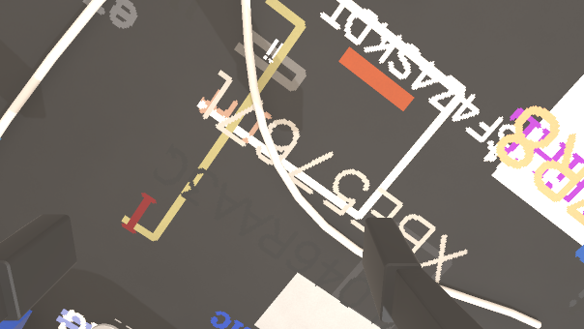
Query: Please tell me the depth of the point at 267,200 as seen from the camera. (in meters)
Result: The camera is 0.193 m from the point at 267,200.
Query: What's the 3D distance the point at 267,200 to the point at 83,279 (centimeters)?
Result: Close to 10.6 cm.
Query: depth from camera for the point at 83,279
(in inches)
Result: The point at 83,279 sits about 8.2 in away.
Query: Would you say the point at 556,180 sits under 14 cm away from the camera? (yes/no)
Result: no
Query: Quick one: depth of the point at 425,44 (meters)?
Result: Somewhere near 0.171 m.
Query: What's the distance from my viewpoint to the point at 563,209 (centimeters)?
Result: The camera is 18.8 cm from the point at 563,209.
